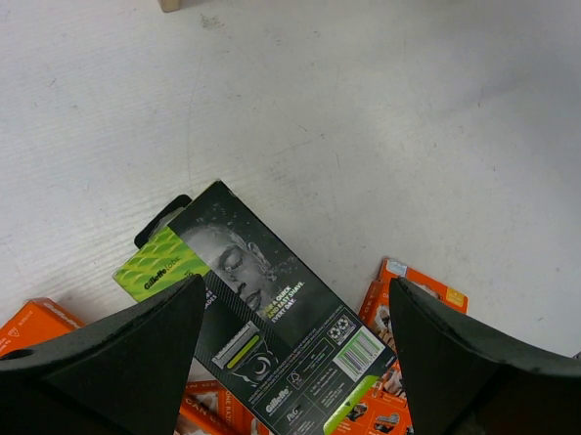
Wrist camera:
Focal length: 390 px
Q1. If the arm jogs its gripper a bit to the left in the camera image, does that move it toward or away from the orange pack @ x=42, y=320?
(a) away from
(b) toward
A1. b

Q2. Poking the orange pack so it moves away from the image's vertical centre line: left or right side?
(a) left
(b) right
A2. b

